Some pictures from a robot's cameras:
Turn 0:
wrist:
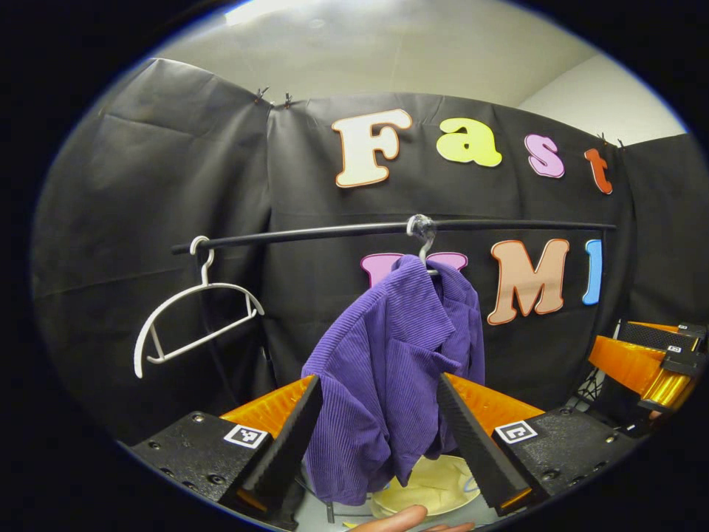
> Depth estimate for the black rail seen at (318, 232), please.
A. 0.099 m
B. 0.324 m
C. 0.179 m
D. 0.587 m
B
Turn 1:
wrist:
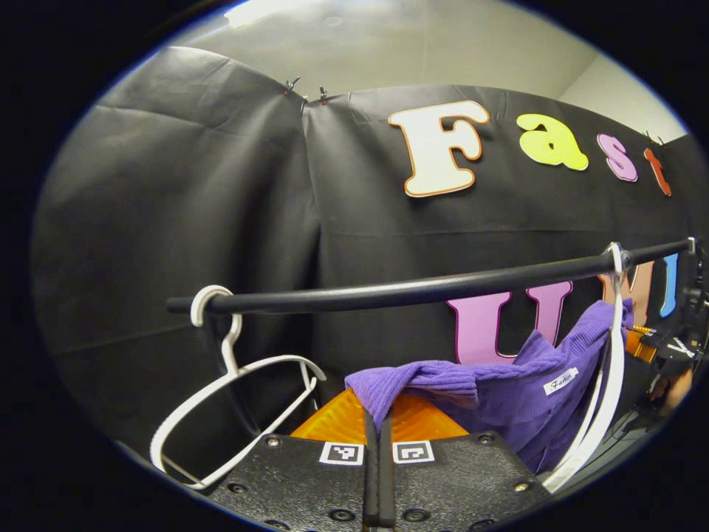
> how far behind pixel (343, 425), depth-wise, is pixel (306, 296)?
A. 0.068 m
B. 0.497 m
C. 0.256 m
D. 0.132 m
A
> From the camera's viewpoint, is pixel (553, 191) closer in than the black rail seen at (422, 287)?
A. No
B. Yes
A
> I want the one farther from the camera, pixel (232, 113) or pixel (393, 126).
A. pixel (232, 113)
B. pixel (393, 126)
B
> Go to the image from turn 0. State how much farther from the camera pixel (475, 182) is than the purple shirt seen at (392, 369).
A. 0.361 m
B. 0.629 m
A
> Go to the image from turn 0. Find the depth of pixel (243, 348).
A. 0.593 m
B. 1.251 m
A
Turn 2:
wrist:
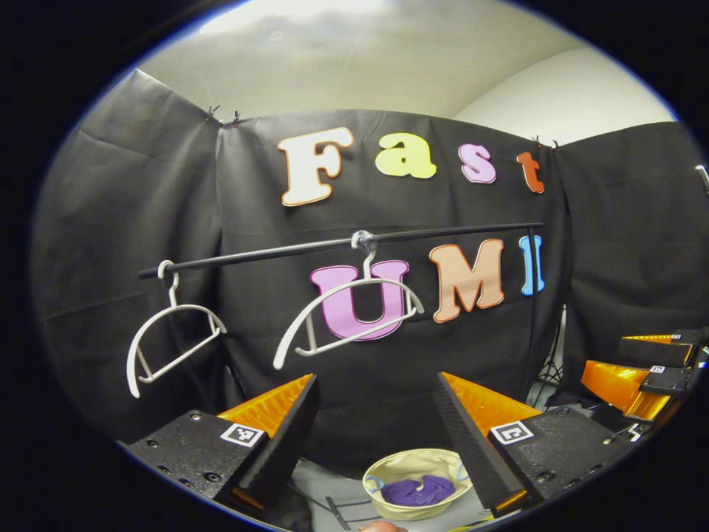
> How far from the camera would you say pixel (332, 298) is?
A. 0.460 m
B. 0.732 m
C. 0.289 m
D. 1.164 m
B
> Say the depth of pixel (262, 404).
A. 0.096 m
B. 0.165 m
A
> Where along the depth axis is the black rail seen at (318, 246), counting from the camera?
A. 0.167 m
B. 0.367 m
B
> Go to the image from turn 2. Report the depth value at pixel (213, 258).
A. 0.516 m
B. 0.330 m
B
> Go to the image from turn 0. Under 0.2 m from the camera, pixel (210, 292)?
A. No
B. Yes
A
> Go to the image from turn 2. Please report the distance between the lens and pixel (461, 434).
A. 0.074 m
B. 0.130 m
A
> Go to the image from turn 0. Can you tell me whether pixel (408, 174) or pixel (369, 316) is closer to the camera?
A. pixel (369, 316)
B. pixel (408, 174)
A
